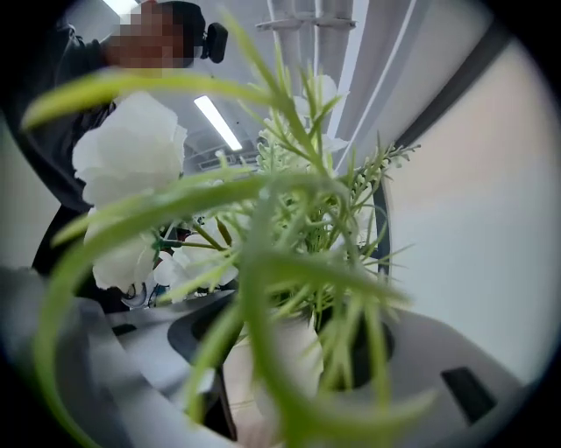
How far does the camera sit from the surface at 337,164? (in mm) 1370 millimeters
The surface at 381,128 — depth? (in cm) 59.1 centimeters
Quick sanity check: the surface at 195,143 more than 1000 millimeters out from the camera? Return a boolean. true
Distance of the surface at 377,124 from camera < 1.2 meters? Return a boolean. true
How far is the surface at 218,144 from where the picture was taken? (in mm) 2556 millimeters
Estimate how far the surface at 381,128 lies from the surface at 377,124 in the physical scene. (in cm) 5.4 centimeters
